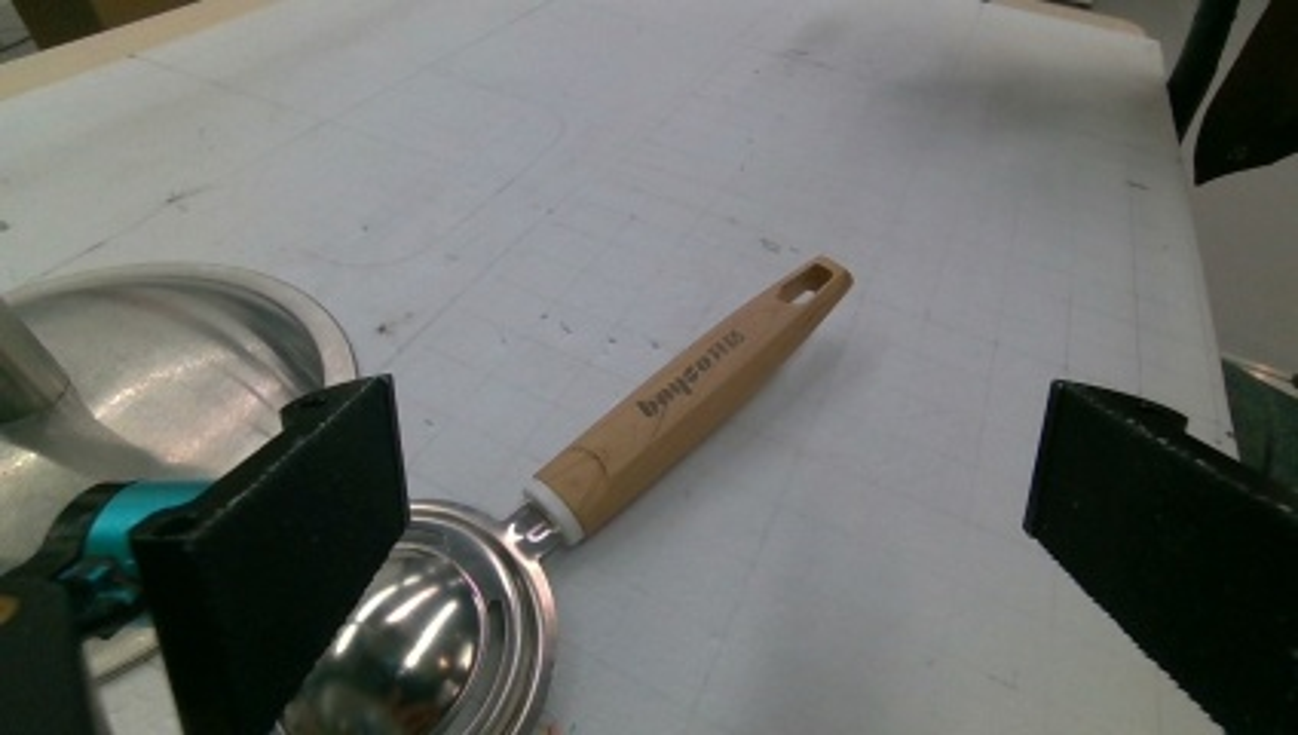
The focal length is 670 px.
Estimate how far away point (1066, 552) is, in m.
0.09
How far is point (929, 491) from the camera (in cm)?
19.1
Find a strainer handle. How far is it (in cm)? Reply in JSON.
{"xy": [696, 390], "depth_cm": 18.5}
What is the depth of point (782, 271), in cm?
25.5
